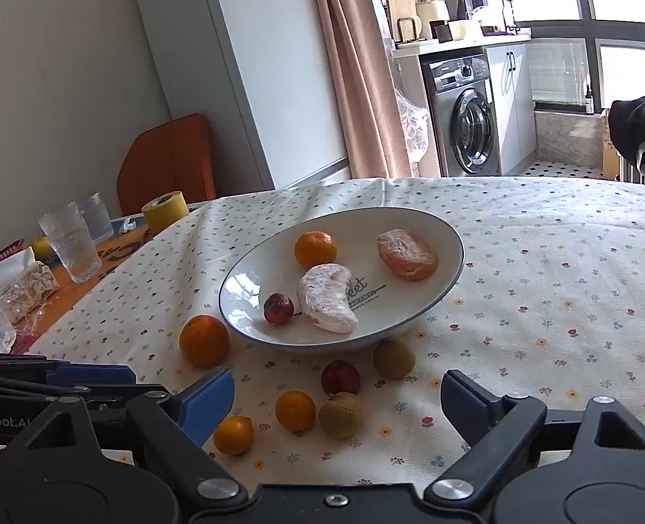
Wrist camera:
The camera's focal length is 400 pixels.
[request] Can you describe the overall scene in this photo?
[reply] A robot gripper is positioned at a table covered with a patterned cloth, where small fruits lie on and around an oval dish. Behind the table are an orange chair, a tall pale cabinet and a pinkish-brown curtain. Further back is a bright area with a counter and windows.
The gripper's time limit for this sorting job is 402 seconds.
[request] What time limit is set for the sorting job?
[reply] 402 seconds
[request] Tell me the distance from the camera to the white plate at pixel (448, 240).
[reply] 33.1 cm.
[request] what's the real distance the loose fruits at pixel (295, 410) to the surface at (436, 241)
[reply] 19.7 cm.
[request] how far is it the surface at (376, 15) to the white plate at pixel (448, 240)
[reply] 121.3 cm.
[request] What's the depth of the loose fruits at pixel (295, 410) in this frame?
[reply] 23.3 cm.
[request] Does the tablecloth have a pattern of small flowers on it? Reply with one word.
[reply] Yes
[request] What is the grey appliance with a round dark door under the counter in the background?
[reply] A washing machine
